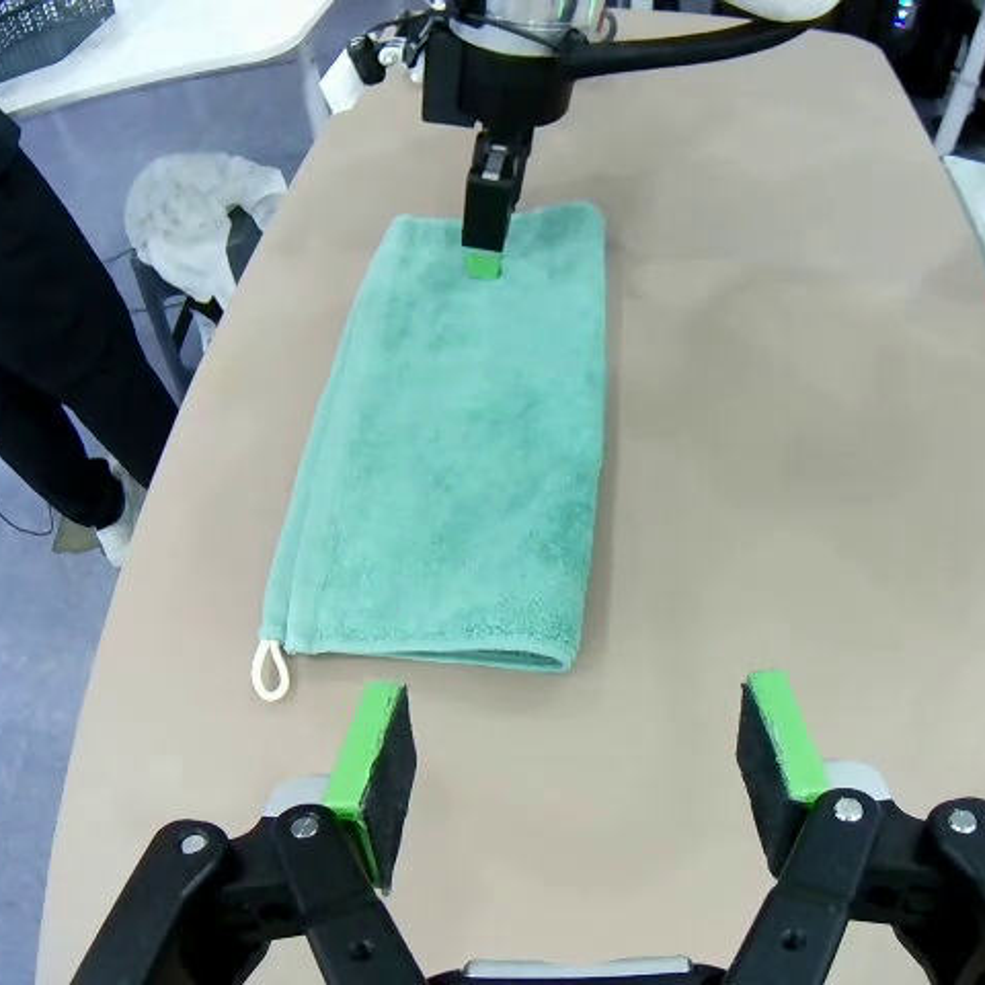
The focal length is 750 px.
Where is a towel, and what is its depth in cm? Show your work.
Pixel: (458, 462)
Opposite edges: (314, 418), (604, 454)
Size in the image = sqrt((604 - 314)^2 + (454 - 418)^2) = 292 px
Physical size ≈ 18.3 cm
Depth = focal length * physical size / size in the image = 750 * 18.3 / 292 = 47.0 cm
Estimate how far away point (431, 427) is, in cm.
44.4
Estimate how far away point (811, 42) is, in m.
0.731
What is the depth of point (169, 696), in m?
0.360
